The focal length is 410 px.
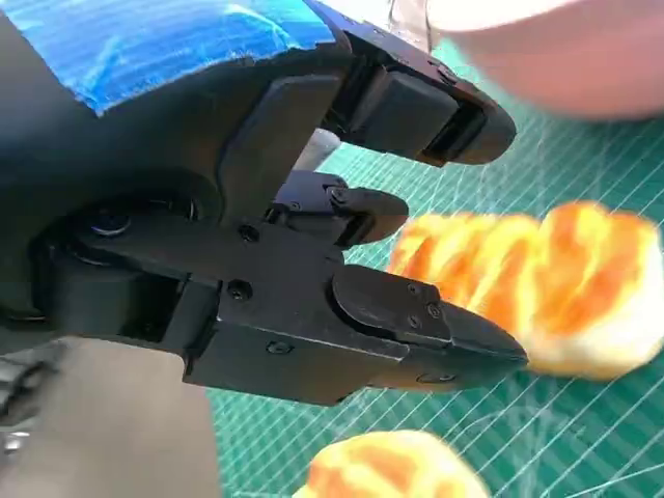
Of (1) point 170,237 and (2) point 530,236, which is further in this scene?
(2) point 530,236

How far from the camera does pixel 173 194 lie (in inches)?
2.59

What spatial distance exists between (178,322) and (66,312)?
0.054ft

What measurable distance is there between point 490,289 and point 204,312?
0.117 metres

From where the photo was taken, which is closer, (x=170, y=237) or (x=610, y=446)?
(x=170, y=237)

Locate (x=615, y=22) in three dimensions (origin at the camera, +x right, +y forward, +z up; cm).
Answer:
(9.7, 13.7, 7.8)

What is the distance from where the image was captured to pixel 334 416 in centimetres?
21.1

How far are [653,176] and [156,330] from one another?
0.211 meters

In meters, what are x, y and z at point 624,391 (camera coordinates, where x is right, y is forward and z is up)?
(0.100, 0.138, -0.048)

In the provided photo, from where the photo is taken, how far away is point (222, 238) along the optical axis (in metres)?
0.070

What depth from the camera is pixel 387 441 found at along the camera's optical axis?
136mm

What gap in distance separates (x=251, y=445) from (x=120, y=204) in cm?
21.4

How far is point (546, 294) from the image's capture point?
0.142 meters

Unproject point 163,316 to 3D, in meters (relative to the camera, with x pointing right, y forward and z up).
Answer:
(-0.028, 0.069, -0.011)

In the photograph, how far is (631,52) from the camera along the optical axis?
146 millimetres

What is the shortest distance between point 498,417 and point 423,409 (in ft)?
0.111

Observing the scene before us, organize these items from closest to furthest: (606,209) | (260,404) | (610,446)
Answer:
1. (610,446)
2. (606,209)
3. (260,404)

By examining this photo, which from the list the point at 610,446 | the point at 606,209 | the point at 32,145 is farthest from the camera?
the point at 606,209

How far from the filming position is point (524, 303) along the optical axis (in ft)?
0.472

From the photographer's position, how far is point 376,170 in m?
0.351

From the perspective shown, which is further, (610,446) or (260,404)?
(260,404)

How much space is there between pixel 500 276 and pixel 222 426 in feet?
0.671

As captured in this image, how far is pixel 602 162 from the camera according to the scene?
203 mm
